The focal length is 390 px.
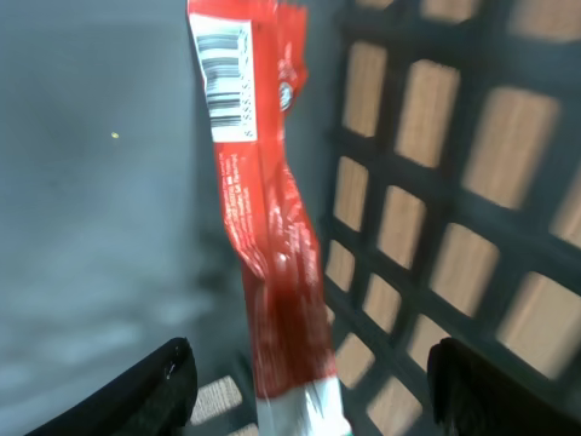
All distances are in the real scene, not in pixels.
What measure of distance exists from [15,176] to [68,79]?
3.0 cm

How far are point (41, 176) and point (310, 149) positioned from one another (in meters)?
0.081

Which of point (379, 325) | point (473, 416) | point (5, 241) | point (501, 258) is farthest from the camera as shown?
point (379, 325)

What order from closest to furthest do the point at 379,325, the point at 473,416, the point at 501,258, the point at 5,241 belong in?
the point at 473,416, the point at 501,258, the point at 5,241, the point at 379,325

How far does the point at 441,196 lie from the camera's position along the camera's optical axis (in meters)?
0.102

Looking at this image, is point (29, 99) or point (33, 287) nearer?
point (29, 99)

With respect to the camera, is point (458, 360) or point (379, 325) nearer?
point (458, 360)

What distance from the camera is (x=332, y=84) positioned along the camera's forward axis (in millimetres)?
123

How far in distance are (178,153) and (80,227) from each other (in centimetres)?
3.7

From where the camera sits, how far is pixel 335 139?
13.1 cm

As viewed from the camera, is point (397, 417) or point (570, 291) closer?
point (570, 291)

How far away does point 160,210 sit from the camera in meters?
0.132

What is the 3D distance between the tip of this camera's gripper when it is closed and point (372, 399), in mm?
62

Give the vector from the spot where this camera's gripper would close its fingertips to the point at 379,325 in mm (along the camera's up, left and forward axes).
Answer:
(-4, -26, 41)

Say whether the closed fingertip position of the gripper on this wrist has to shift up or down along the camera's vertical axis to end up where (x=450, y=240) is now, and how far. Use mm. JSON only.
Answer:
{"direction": "up", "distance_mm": 28}

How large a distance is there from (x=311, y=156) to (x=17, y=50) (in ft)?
0.282

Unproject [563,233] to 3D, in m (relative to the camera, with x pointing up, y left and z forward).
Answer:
(-0.003, -0.057, 0.078)

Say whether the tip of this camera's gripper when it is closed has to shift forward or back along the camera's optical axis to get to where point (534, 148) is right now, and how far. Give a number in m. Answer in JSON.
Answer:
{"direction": "back", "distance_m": 0.017}

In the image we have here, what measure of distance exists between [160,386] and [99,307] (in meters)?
0.075

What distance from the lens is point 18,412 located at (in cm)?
14.4

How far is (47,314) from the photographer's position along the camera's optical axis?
0.133 m

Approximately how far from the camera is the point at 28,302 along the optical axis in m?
0.128

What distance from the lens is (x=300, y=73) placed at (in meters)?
0.117

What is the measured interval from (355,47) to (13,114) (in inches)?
3.56

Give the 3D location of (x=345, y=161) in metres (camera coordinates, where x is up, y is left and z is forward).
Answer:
(0.019, -0.019, 0.131)

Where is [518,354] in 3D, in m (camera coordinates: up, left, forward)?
(-0.034, -0.057, 0.094)

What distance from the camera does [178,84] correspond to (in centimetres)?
11.4
